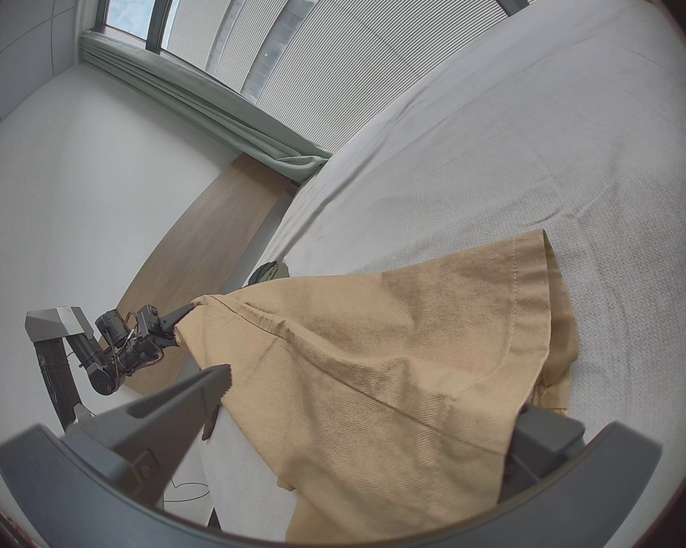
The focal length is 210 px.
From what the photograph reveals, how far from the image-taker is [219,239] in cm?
97.1

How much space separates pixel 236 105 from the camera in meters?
0.879

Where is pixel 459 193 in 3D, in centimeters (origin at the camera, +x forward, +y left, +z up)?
(20.2, -12.7, 8.5)

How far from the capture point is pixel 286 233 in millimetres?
816

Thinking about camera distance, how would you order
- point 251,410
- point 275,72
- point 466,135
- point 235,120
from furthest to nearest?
point 235,120 → point 275,72 → point 466,135 → point 251,410

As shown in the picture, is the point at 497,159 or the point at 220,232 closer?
the point at 497,159

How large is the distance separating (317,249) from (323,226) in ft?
0.249

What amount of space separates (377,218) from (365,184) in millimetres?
159

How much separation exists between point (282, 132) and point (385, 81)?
630 millimetres

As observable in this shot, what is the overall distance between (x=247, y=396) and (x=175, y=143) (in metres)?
1.561

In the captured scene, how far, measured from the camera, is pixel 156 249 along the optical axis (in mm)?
765

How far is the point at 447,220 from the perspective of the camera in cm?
19.8

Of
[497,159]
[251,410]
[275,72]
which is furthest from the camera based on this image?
[275,72]

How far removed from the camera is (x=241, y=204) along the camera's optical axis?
1091mm

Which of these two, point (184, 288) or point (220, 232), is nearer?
point (184, 288)

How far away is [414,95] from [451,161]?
0.571 metres

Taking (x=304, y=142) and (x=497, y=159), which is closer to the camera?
(x=497, y=159)

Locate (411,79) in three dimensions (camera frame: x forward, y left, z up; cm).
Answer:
(73.6, -34.9, 91.9)

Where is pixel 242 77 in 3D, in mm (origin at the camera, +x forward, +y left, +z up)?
(821, 566, 1139)

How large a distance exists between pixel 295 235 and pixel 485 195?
0.540 m

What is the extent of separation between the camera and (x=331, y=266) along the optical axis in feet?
1.165

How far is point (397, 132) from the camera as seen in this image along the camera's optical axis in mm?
469

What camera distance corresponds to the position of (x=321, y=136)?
1086 millimetres
